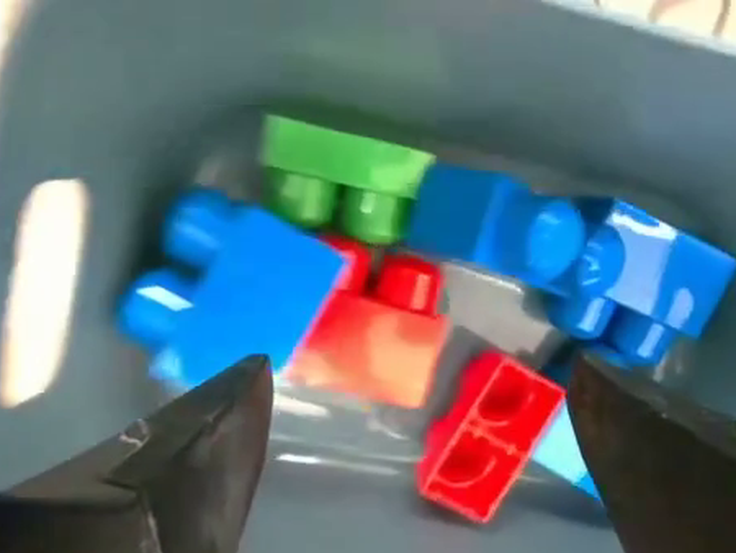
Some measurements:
If the image is cropped to the columns between its right edge and the small green block @ column 368, row 164's center, is the blue block @ column 237, row 313's center inside the crop? -> no
A horizontal scan of the image sees the blue block @ column 237, row 313 before the small green block @ column 368, row 164. At which edge, right or left, does the scan finish? -> right
